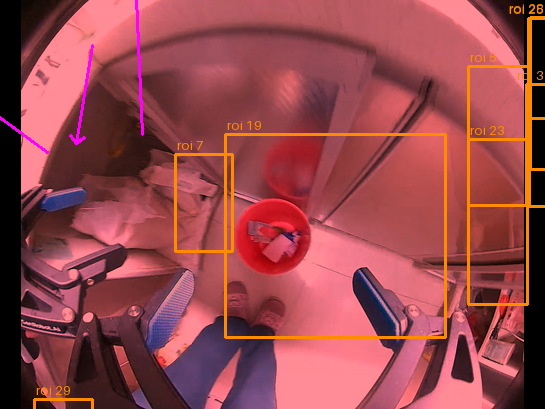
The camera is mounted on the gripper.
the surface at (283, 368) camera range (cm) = 62
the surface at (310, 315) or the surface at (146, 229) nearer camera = surface at (146, 229)
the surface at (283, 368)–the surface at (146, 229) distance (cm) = 75
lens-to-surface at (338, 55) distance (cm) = 7
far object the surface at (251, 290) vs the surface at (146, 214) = surface at (251, 290)
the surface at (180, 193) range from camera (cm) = 56
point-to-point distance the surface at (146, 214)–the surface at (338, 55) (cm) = 54
